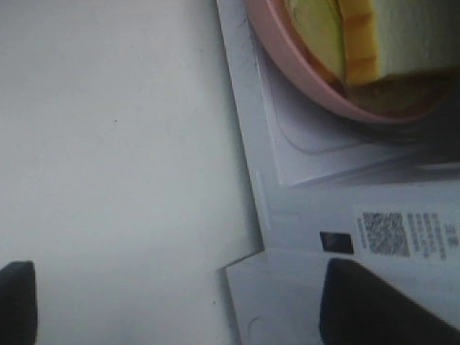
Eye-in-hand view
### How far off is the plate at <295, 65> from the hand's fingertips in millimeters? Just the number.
188

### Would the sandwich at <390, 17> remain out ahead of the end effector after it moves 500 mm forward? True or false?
False

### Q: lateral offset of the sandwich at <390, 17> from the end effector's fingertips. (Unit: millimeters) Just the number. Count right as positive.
127

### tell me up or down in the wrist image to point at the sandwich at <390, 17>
up

